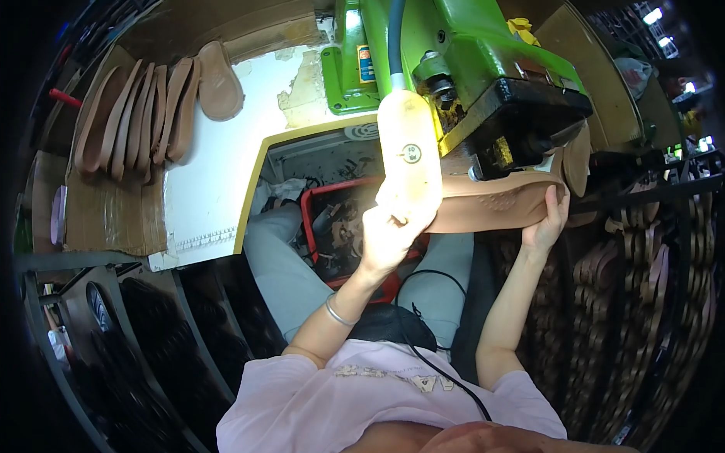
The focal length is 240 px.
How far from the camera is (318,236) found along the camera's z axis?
37.28 inches

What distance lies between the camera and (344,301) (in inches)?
12.89

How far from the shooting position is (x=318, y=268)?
3.298ft

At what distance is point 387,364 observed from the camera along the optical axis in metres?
0.322

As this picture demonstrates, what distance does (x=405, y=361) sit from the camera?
0.323 meters

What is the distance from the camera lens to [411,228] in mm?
285

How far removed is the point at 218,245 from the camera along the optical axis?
1.295 ft

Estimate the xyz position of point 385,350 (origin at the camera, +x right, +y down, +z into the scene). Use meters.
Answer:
(0.035, 0.206, 0.354)

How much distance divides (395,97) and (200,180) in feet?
1.467

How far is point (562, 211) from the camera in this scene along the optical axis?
0.289 meters

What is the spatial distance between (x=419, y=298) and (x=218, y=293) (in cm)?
65.6

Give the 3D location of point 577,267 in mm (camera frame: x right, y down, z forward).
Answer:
(747, 151, 565)

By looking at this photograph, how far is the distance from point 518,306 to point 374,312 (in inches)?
11.15

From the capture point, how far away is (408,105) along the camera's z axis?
0.128 m

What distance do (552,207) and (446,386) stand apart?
30.4cm

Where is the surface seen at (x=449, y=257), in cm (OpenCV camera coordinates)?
(23.0, 8.3, 59.8)
